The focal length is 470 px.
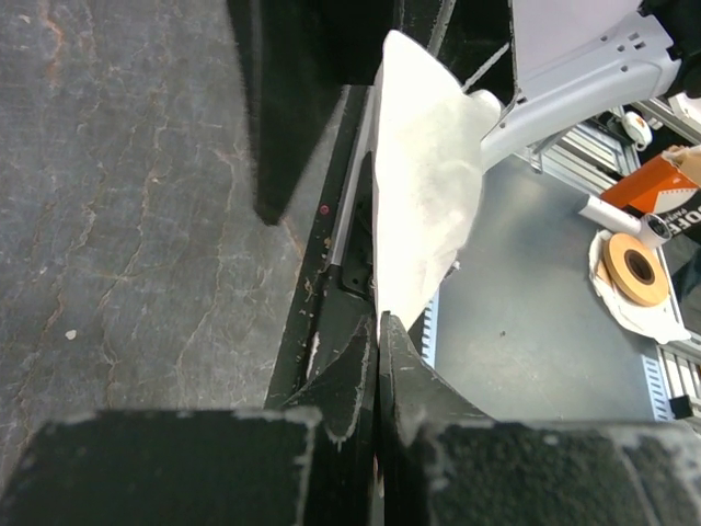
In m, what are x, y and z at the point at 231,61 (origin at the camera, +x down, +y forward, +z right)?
(-0.236, 0.565, -0.138)

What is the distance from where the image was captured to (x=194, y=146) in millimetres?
484

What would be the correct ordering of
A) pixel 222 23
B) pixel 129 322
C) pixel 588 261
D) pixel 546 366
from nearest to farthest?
pixel 129 322 < pixel 546 366 < pixel 222 23 < pixel 588 261

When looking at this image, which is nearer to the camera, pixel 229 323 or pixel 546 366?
pixel 229 323

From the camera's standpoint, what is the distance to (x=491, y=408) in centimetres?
48.0

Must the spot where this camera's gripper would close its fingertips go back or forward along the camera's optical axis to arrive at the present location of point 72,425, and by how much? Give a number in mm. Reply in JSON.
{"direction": "back", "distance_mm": 115}

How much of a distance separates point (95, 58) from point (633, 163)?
36.85 inches

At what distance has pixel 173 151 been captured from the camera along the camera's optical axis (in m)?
0.470

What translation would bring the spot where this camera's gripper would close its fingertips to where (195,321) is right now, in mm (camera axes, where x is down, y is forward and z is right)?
(29, 249, -136)

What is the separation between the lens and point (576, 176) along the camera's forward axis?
793mm

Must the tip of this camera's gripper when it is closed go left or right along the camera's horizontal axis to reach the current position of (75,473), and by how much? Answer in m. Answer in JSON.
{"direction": "left", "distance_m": 0.027}

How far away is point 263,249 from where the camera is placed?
0.460m

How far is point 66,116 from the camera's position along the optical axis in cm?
43.9

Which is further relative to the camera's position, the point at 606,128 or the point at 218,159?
the point at 606,128

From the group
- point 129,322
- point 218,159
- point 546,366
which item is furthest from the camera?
point 546,366

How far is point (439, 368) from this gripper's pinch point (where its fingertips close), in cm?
34.9

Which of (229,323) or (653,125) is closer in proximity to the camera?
(229,323)

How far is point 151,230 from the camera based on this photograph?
421 millimetres

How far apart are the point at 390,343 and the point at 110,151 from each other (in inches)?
16.38

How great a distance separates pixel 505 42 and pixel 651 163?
2.214ft

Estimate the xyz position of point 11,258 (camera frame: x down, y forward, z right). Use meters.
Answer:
(-0.004, 0.364, -0.248)

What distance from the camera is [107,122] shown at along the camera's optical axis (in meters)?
0.455

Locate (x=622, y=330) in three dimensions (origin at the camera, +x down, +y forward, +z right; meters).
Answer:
(0.096, 0.640, 0.385)

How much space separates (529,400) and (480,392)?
0.068 metres

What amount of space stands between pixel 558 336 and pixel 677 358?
0.251m

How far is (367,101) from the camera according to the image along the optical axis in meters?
0.641
